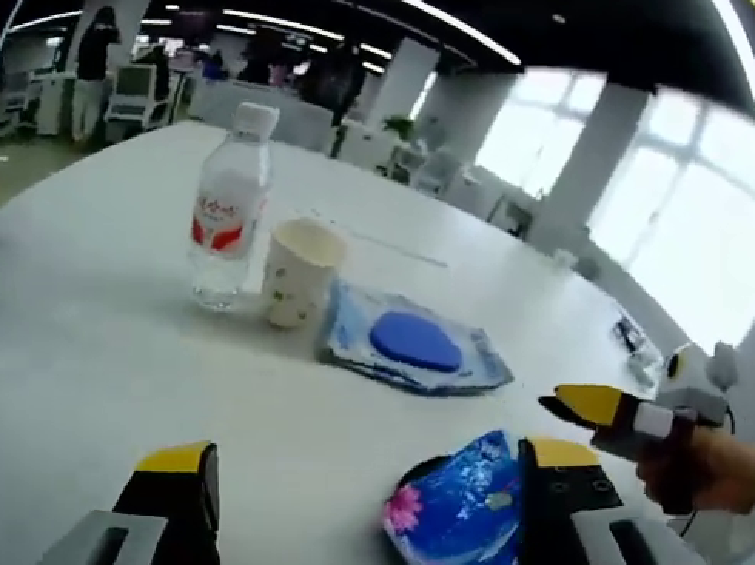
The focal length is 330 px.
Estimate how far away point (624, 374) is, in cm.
60.5
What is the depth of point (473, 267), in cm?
67.0
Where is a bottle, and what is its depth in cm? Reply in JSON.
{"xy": [234, 185], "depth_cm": 21.1}
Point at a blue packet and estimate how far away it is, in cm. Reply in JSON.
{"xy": [453, 519], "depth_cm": 16.7}
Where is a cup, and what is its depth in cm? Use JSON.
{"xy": [299, 288], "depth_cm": 26.2}
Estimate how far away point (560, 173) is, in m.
2.620
